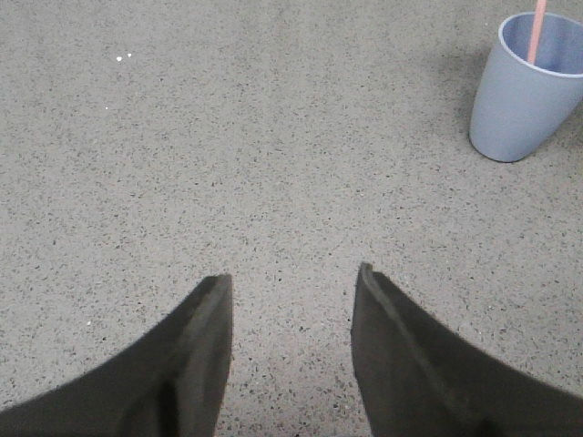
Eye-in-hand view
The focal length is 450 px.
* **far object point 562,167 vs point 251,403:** Point 562,167.
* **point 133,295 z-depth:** 31.9 centimeters.
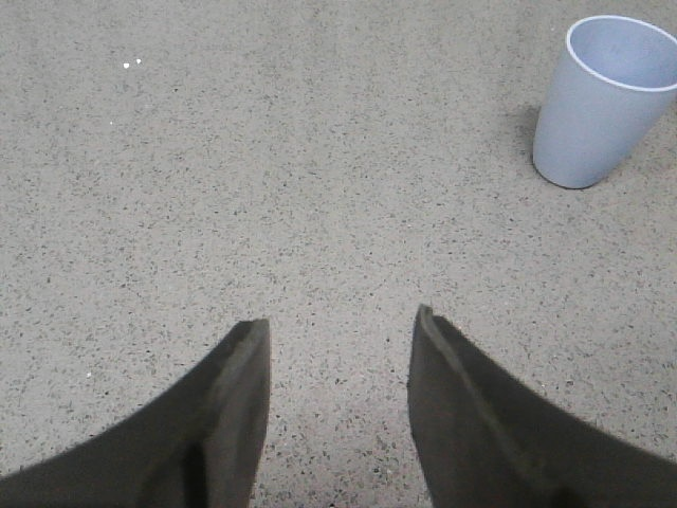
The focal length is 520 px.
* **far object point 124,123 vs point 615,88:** Point 124,123.
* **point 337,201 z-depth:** 38.6 centimeters.
